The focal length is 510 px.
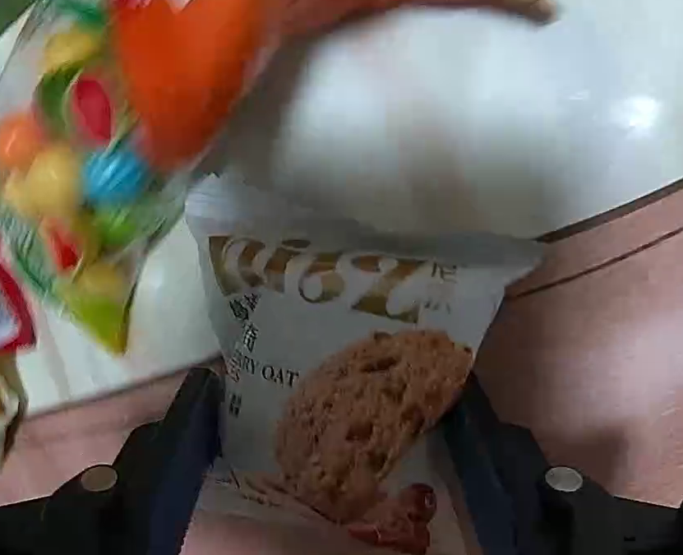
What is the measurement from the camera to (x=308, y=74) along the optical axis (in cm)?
10.2

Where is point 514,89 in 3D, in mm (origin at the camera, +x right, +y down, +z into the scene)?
(34, -37, 91)

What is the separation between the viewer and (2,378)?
14.3 centimetres

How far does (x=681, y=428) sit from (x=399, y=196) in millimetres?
82

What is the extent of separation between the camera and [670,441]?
92mm

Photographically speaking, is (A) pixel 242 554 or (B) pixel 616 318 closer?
(B) pixel 616 318

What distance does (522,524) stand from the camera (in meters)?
0.066

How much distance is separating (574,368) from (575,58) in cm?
6.3

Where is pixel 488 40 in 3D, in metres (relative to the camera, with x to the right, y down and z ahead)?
(0.030, -0.047, 0.091)

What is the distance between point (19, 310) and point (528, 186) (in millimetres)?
144

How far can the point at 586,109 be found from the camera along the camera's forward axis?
3.48 inches

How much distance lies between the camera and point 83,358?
5.19 inches

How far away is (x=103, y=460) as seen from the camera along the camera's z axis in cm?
13.5

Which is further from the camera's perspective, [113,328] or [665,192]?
[113,328]

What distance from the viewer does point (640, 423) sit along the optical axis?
0.305 feet

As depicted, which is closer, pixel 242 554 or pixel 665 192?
pixel 665 192

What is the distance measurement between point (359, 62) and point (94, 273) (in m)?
0.076

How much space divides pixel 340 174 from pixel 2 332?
0.121m

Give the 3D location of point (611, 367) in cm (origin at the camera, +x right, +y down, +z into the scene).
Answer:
(5.6, 1.9, 9.4)

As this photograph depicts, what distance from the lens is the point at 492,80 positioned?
0.092 metres
